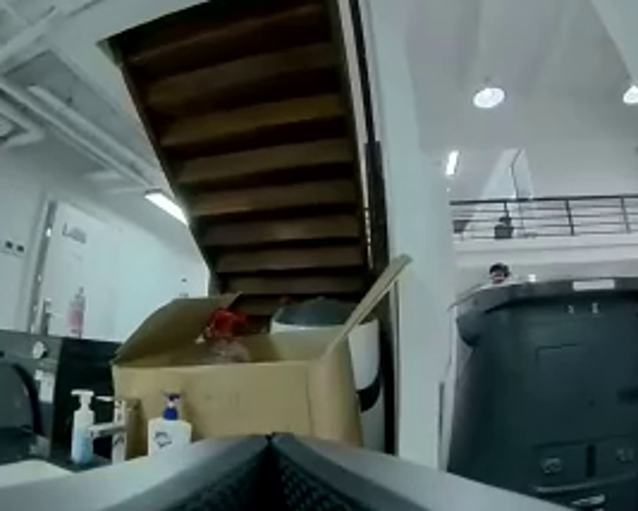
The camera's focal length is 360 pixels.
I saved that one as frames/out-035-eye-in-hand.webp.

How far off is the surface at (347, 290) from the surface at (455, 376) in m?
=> Estimated: 1.60 m.
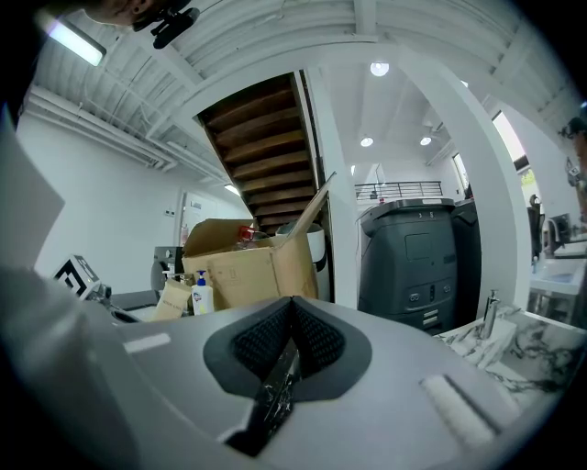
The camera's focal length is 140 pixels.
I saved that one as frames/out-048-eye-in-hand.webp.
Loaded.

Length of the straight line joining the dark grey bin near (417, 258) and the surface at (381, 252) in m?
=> Around 0.19 m.
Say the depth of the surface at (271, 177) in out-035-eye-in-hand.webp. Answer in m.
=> The camera is 2.26 m from the surface at (271, 177) in out-035-eye-in-hand.webp.
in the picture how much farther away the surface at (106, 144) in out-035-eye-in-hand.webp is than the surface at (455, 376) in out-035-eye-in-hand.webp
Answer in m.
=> The surface at (106, 144) in out-035-eye-in-hand.webp sits 1.26 m further back.
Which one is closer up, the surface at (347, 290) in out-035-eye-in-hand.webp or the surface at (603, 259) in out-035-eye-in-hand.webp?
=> The surface at (347, 290) in out-035-eye-in-hand.webp.
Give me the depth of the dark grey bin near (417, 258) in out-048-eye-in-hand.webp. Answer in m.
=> That's 0.54 m.
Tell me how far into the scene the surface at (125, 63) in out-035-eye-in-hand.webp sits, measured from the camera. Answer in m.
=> 1.72 m, roughly.
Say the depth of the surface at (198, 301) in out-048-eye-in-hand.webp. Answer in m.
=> Maybe 0.40 m.
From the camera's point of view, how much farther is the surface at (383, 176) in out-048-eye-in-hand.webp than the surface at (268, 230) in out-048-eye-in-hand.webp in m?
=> The surface at (383, 176) in out-048-eye-in-hand.webp is 2.29 m farther back.
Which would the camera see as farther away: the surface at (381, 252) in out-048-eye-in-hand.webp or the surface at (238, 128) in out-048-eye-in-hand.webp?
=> It would be the surface at (238, 128) in out-048-eye-in-hand.webp.
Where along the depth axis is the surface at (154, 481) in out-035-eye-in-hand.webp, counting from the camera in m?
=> Depth: 0.07 m.
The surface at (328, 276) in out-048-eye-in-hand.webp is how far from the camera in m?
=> Depth: 1.37 m.
